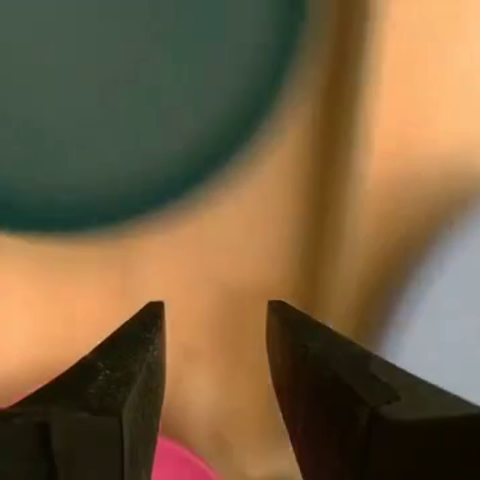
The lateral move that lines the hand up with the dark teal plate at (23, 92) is 7.3 cm to the left.
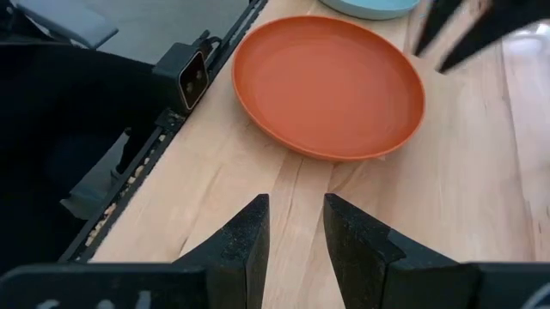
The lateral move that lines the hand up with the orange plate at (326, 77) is 4.7 cm to the right.
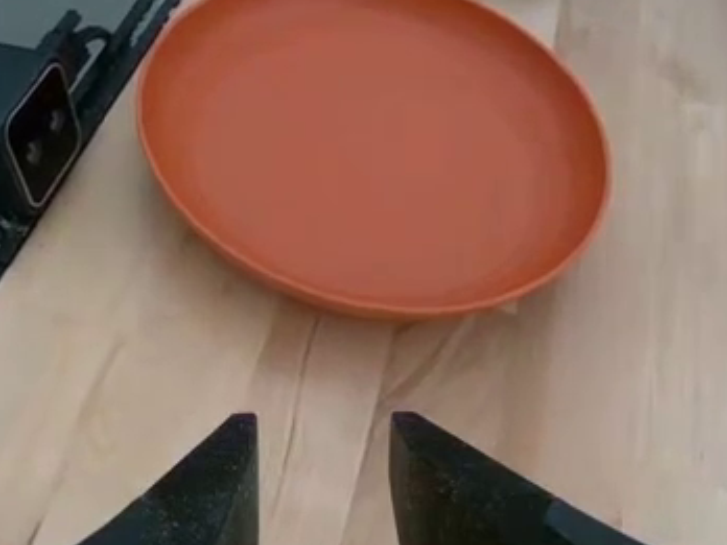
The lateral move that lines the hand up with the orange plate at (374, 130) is 3.6 cm to the right.
